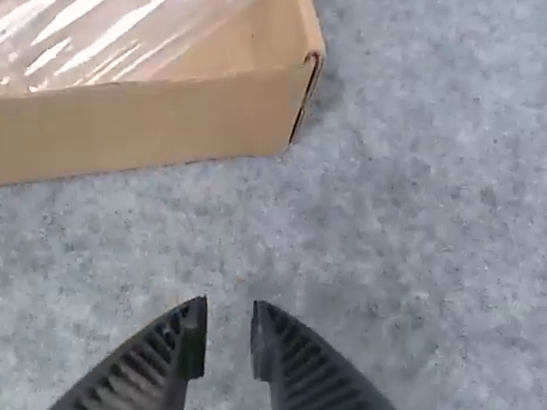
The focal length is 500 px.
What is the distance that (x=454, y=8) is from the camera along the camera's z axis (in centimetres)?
22.0

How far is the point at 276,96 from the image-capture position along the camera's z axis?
0.156m

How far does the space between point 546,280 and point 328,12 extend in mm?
132

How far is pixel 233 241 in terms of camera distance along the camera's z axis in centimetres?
17.2

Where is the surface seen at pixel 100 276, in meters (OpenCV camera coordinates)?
(-0.056, 0.023, 0.163)

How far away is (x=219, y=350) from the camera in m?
0.158

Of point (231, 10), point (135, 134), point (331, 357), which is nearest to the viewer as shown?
point (331, 357)

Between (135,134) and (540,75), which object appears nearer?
(135,134)

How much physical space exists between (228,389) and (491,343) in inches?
3.48

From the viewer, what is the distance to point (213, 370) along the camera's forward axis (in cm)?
15.5

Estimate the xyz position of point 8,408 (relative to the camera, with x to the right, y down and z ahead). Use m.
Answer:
(-0.078, 0.060, 0.145)

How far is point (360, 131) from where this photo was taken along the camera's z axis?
193 mm

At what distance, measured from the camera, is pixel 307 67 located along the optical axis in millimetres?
147

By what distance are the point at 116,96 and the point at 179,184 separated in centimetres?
4.3

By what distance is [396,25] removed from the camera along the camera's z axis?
213mm

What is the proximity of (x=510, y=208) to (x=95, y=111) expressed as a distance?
14.6 centimetres

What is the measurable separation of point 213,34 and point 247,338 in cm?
11.9

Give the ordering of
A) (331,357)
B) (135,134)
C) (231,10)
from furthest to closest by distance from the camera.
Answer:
(231,10) > (135,134) > (331,357)

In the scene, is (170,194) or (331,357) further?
(170,194)

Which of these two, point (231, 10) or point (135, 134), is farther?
point (231, 10)

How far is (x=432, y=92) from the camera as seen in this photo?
0.663 ft

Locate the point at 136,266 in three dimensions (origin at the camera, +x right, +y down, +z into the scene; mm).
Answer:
(-45, 20, 165)

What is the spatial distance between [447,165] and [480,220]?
2.3cm
